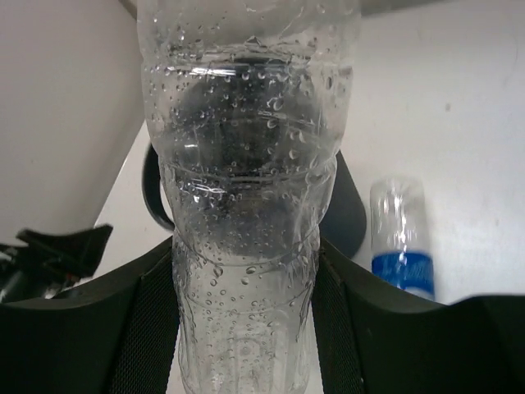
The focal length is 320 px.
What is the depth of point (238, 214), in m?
0.10
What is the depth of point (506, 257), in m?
0.35
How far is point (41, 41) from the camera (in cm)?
69.3
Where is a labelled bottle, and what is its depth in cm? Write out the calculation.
Pixel: (402, 258)
Edges: (372, 240), (429, 237)
Size in the image = √((429 − 372)² + (240 − 237)²) = 57 px
Real size ≈ 6.7 cm
Depth = focal length × real size / size in the image = 320 × 6.7 / 57 = 37.6 cm
